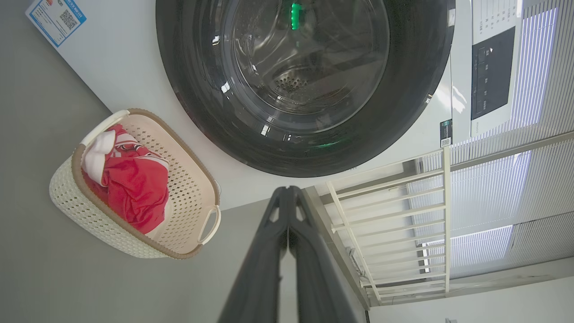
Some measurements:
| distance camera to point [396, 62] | 0.38 meters |
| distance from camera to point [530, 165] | 1.67 meters |
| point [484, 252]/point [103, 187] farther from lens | point [484, 252] |
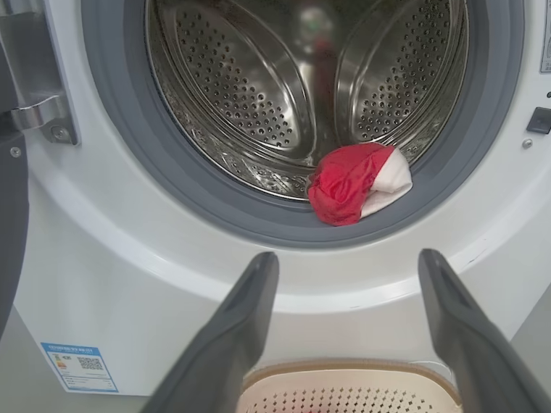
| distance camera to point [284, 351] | 0.45 meters |
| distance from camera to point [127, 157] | 0.35 meters |
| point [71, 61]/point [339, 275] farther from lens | point [339, 275] |
